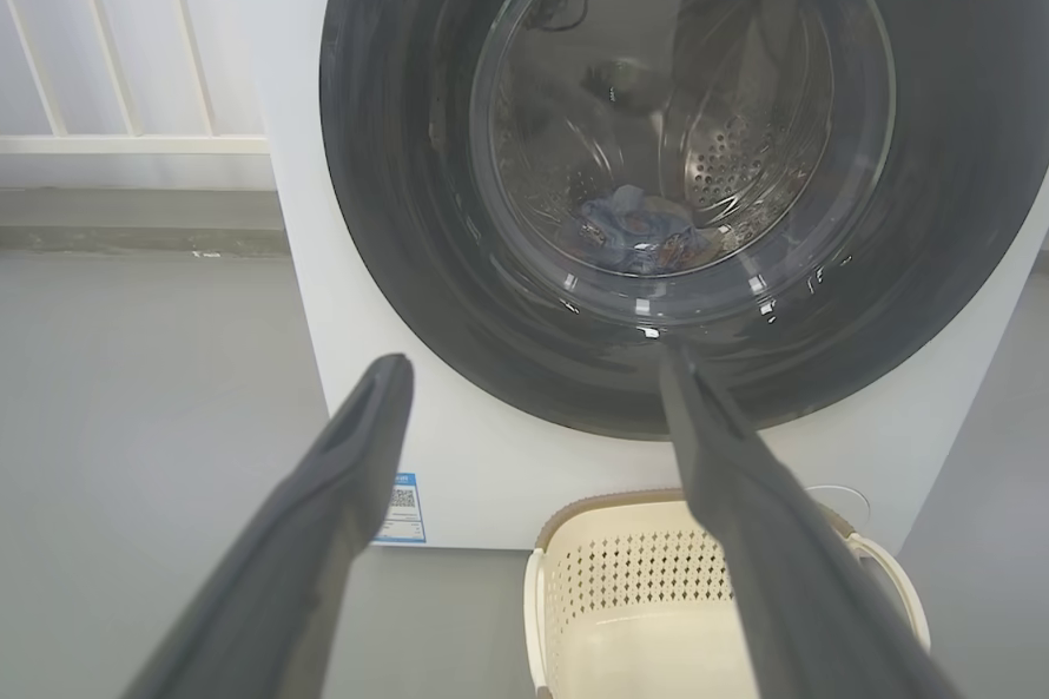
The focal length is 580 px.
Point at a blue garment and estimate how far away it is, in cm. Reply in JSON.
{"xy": [628, 237], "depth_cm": 50.1}
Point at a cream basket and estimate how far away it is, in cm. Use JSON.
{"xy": [628, 608], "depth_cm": 59.1}
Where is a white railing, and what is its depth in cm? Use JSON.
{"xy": [204, 137], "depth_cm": 122.1}
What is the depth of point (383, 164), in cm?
42.3
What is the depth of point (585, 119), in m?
0.452
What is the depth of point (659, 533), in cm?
56.5
